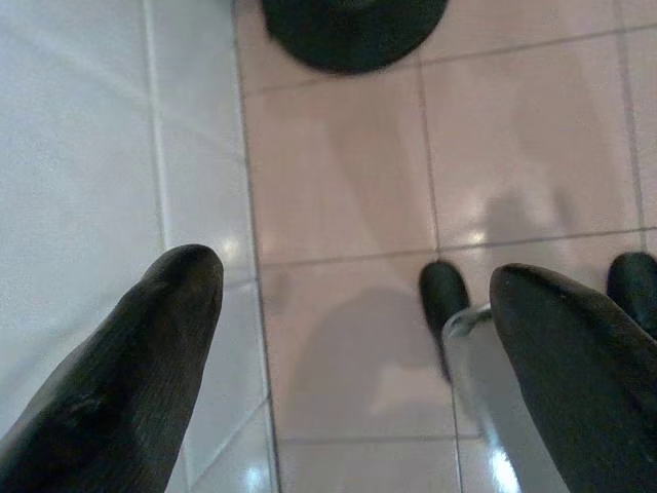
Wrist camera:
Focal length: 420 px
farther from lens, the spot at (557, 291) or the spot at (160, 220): the spot at (160, 220)
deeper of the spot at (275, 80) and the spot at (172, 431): the spot at (275, 80)
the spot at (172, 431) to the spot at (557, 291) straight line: 0.076 m
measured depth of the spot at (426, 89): 0.656 m
